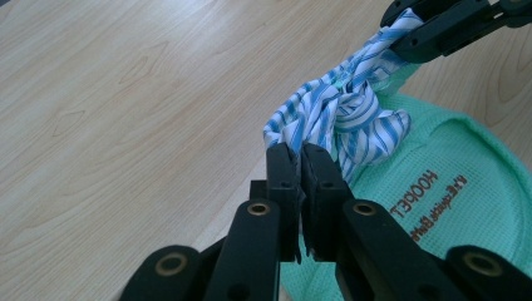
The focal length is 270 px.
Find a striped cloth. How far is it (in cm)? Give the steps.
Pixel: (360, 138)
Opposite edges: (333, 69), (393, 151)
Span in the image = √((393 - 333)² + (151 - 69)²) = 102 px
Real span ≈ 5.1 cm
Distance from the camera = focal length × real span / span in the image = 270 × 5.1 / 102 = 13.5 cm
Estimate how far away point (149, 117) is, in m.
0.229
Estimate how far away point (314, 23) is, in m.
0.265
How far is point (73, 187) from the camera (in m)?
0.206
